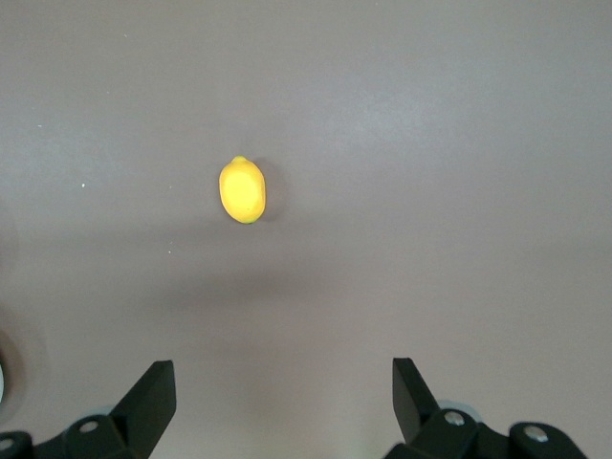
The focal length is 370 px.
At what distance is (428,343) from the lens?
1.871 feet

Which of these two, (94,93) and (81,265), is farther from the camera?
(81,265)

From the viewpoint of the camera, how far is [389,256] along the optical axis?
54.7cm

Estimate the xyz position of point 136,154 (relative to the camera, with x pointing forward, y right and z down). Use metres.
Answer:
(0.533, -0.249, -0.111)

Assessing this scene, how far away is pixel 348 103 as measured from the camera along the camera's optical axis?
509 millimetres

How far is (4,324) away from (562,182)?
2.884 ft

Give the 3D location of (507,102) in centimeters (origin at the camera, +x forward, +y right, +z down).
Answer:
(50.1, 27.1, -17.5)

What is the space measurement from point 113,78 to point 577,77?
0.634 m

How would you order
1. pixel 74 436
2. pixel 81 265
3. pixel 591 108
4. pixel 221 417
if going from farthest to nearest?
pixel 221 417 → pixel 81 265 → pixel 591 108 → pixel 74 436

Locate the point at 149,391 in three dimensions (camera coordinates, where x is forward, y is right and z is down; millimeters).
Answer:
(125, -54, 54)

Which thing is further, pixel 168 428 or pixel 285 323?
pixel 168 428

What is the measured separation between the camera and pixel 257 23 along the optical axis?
494mm

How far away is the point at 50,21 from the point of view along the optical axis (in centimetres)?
50.4

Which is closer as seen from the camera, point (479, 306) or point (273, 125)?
point (273, 125)

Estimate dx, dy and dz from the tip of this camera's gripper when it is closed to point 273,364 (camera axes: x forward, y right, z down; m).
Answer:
(0.423, -0.044, 0.153)

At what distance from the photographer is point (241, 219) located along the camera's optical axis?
502 mm

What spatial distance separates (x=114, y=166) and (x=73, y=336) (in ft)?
0.934

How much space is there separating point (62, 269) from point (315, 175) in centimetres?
41.7

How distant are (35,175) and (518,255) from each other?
72.3 centimetres

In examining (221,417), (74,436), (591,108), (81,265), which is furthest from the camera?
(221,417)

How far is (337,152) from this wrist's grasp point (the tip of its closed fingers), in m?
0.400

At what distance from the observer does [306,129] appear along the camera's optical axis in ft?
1.699

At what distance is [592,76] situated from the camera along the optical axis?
49.0 cm

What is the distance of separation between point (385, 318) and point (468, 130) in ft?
0.976

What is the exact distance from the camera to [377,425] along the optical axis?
0.601 m

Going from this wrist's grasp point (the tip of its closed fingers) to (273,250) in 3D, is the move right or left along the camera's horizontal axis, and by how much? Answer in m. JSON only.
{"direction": "left", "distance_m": 0.042}

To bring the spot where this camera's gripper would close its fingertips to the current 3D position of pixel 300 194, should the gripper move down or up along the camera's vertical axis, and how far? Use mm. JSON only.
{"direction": "up", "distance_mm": 112}
